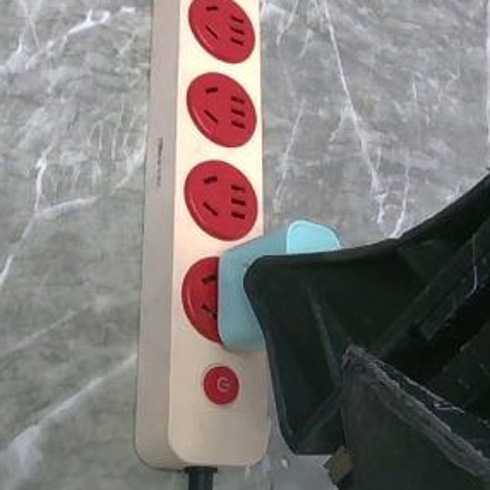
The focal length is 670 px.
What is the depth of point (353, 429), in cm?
13.7
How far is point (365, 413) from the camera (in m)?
0.13
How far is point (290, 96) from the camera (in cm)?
37.2
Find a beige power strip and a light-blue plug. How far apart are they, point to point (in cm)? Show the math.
Beige power strip: pixel (199, 391), depth ≈ 25.9 cm
Light-blue plug: pixel (302, 237), depth ≈ 24.3 cm
Offset in the image plane ≈ 6.9 cm
Depth offset = 25.9 - 24.3 = 1.6 cm
Total distance = √(offset in the image plane² + depth offset²) = √(6.9² + 1.6²) = 7.1 cm
